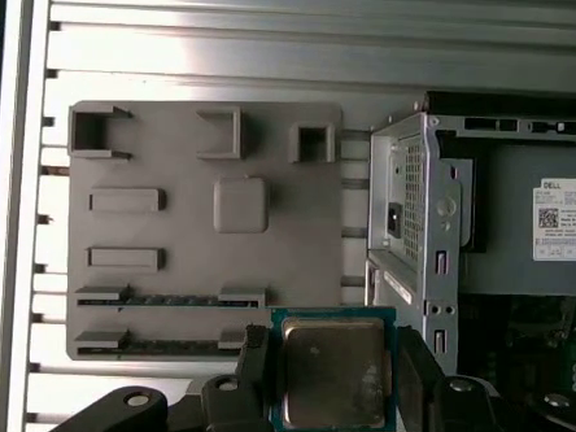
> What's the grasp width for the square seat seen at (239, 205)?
2.8 cm.
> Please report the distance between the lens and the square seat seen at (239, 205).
27.3 cm.
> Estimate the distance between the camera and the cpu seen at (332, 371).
14.9 cm.
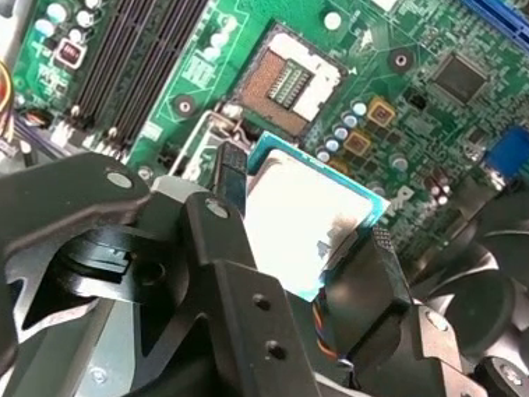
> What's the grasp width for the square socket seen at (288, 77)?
4.0 cm.
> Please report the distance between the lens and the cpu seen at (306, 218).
14.4 cm.
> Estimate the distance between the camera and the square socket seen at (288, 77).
26.3 cm.
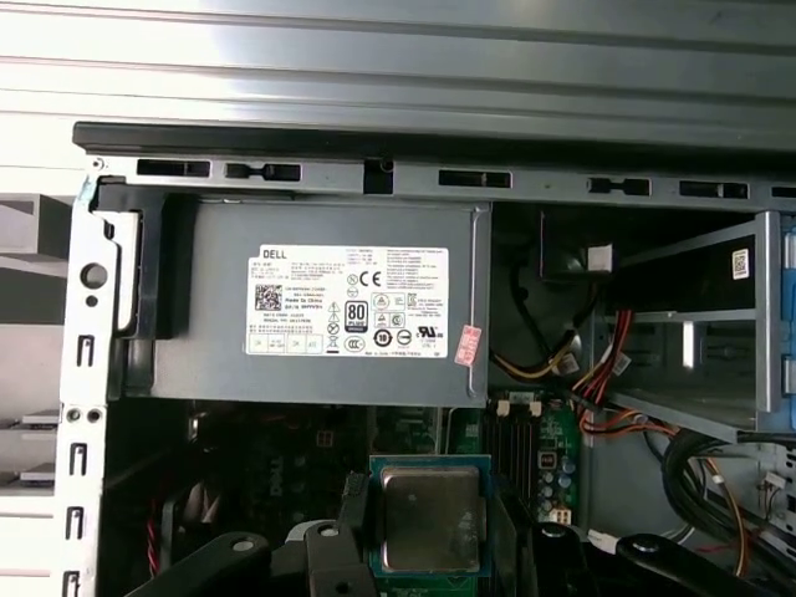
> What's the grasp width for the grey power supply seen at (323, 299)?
7.8 cm.
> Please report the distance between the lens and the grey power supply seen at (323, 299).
18.9 cm.
